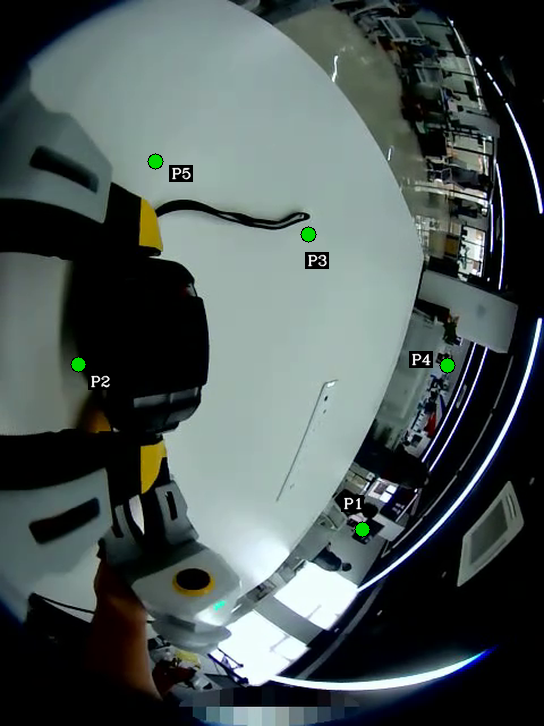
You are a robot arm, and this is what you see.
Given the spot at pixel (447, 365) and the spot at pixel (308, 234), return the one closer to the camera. spot at pixel (308, 234)
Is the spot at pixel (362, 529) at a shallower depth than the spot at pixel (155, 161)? no
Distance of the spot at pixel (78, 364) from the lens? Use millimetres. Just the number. 120
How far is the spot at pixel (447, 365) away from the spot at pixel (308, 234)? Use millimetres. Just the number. 5926
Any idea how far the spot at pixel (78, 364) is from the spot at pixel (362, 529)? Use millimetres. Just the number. 4609
